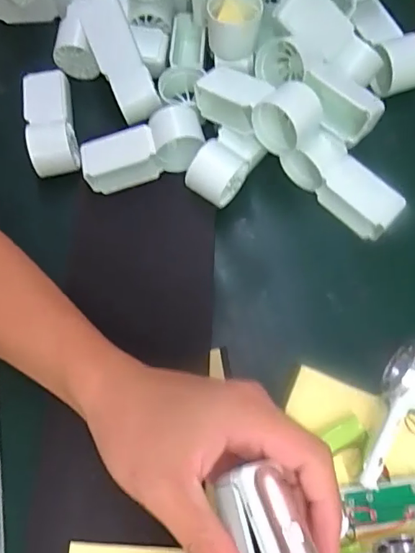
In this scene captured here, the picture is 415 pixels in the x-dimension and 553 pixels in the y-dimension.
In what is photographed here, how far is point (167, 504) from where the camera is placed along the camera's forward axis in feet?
0.749

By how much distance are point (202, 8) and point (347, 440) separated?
33.9cm

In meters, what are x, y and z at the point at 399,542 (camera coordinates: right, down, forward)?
(0.112, 0.156, 0.288)

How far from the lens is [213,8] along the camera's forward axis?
35.4 centimetres

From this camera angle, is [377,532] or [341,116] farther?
[341,116]

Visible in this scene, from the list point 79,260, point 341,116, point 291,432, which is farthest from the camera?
point 79,260

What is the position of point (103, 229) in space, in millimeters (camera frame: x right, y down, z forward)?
(-87, -40, 402)

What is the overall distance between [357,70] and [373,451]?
0.922 feet

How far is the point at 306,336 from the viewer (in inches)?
14.74

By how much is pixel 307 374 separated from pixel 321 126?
0.567 feet

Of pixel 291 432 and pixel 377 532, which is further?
pixel 377 532

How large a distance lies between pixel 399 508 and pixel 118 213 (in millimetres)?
285

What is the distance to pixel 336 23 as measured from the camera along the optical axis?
0.366 metres

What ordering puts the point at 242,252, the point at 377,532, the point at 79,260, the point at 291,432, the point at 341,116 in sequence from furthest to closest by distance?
the point at 79,260, the point at 242,252, the point at 341,116, the point at 377,532, the point at 291,432

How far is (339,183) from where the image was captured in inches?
13.89

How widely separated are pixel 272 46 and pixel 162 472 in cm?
29.7

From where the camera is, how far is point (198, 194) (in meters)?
0.367

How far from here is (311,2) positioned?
35.7 centimetres

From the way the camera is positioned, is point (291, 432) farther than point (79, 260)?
No

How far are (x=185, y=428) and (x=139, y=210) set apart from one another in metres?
0.207

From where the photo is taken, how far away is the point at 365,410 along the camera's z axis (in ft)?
1.044

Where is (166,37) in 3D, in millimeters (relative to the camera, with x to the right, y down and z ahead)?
(-35, -200, 406)

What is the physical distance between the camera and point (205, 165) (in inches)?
13.61
